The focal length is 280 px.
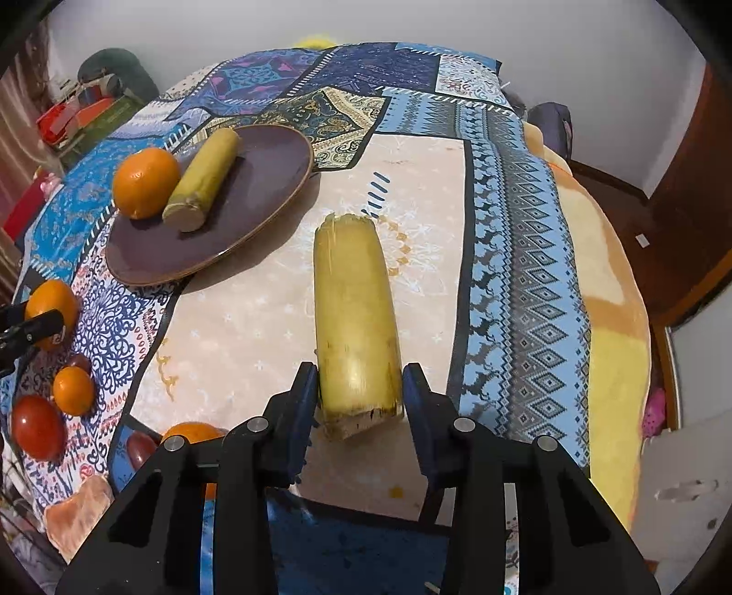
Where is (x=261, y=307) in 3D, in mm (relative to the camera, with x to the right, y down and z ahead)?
(-55, 3, 154)

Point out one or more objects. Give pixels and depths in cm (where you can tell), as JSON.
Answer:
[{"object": "red tomato-like fruit", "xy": [38, 427]}, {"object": "patchwork-covered worktop", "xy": [256, 320], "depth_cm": 15.0}, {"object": "dark purple plate", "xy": [275, 160], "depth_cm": 20.8}]

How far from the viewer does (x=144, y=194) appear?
0.167 m

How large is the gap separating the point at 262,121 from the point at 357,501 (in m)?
0.382

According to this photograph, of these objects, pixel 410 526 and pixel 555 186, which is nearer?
pixel 410 526

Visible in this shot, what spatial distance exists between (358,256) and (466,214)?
0.098m

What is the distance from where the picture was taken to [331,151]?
236 mm

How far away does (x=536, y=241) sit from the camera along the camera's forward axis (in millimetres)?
168

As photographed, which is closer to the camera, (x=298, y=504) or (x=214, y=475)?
(x=214, y=475)

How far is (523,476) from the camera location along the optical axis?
0.060 m

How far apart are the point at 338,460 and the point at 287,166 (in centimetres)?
20.0

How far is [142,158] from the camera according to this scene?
0.532ft

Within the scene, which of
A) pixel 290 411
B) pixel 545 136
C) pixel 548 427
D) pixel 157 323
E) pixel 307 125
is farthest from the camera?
pixel 545 136

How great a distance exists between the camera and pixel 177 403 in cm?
12.3

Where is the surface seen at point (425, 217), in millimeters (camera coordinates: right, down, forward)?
(45, -57, 180)

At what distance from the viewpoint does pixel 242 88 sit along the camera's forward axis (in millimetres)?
333

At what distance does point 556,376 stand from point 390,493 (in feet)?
0.352

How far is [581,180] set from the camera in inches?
44.57
